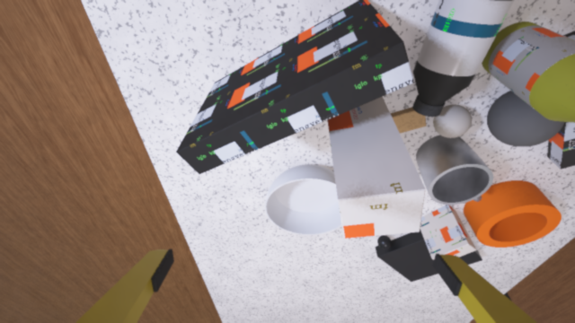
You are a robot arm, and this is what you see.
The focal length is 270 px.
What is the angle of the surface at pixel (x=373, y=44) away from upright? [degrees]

0

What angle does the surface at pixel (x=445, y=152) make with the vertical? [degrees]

4

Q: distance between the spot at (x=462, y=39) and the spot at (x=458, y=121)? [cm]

10.5

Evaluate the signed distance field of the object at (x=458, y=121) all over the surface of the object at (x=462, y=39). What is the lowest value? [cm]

1.2

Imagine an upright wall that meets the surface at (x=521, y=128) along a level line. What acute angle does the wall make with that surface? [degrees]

54

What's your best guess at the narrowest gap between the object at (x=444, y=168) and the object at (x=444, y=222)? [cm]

6.3

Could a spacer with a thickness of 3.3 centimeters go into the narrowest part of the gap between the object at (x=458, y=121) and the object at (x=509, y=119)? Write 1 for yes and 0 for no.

0

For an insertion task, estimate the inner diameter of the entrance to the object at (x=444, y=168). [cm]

6.4

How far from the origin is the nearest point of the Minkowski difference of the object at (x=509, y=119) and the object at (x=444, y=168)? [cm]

2.6

